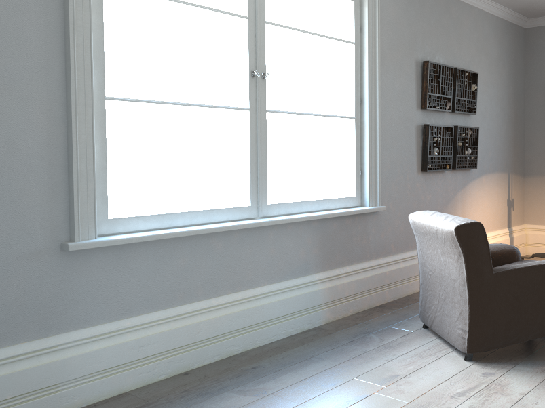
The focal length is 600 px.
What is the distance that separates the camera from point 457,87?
5.51m

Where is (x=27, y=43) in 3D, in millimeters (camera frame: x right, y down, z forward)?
(-1067, -700, 2637)

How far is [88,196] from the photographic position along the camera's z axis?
9.41ft

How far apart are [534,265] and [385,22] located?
2318 mm

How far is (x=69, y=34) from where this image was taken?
2733mm

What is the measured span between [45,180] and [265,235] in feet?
4.82

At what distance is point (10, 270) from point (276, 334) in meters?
1.76

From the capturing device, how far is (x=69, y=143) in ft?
9.14

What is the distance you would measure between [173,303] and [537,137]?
5.25m

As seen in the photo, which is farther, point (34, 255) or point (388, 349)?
point (388, 349)

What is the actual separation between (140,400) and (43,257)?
83 centimetres

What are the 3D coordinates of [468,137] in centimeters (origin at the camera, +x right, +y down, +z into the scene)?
(188, -63, 570)

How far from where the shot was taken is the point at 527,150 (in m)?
6.95

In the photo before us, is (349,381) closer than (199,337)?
Yes

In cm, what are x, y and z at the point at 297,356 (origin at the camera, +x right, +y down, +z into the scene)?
(15, 89, 353)

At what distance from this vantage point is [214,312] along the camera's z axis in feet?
11.4

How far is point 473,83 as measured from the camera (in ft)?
19.1

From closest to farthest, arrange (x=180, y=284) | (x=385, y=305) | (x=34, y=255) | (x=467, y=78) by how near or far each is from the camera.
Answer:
(x=34, y=255), (x=180, y=284), (x=385, y=305), (x=467, y=78)

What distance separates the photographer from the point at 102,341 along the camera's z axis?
2.95 m

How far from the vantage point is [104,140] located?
9.76 feet

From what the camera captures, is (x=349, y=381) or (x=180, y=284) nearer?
(x=349, y=381)

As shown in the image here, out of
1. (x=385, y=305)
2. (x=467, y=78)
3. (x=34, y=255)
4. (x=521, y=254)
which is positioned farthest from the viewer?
(x=521, y=254)

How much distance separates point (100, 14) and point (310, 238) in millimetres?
1991
